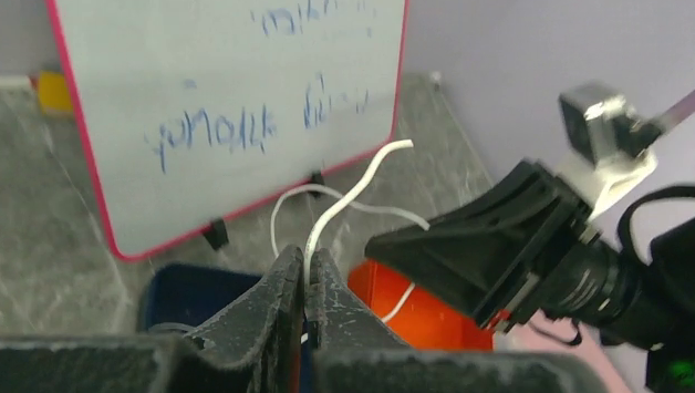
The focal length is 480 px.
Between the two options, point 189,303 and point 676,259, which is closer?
point 676,259

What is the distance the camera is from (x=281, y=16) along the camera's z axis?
0.47 metres

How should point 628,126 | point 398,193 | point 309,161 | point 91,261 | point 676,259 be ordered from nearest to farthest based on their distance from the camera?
point 628,126
point 676,259
point 91,261
point 309,161
point 398,193

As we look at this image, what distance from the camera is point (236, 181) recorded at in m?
0.51

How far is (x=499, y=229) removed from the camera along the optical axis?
0.947ft

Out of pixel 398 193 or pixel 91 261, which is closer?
pixel 91 261

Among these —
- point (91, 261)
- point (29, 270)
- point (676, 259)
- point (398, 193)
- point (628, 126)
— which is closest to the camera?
point (628, 126)

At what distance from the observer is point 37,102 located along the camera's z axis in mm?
493

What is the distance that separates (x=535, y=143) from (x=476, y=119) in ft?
0.41

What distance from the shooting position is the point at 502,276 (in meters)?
0.29

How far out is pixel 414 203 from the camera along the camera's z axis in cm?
73.5

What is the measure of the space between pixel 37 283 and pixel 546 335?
2.126 ft

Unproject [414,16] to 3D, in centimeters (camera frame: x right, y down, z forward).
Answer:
(10.3, -27.9, 74.1)

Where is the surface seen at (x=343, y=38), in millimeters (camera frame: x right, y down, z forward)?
(-5, -181, 547)

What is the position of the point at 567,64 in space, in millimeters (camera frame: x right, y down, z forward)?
(354, -212, 780)

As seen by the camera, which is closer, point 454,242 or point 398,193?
point 454,242

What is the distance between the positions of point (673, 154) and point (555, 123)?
0.18m

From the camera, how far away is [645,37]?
69.2 centimetres

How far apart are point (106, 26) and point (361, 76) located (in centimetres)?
31.8

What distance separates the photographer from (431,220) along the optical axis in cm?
31.7

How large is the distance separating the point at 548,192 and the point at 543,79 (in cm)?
60.6

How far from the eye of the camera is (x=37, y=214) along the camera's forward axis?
1.460 feet
